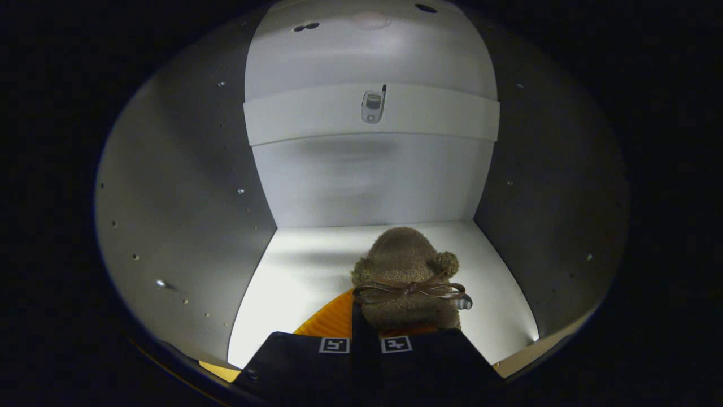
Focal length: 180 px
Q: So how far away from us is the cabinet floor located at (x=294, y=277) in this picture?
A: 19.1 centimeters
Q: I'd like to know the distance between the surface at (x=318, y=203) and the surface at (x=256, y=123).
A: 14.6 centimeters
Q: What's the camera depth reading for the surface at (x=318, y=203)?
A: 24.2 centimeters
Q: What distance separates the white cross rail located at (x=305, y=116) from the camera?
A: 17.1 centimeters
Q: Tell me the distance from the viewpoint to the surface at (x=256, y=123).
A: 16.7 centimeters
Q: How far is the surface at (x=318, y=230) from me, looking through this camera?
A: 26.3 centimeters
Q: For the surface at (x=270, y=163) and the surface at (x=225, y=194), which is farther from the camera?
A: the surface at (x=270, y=163)
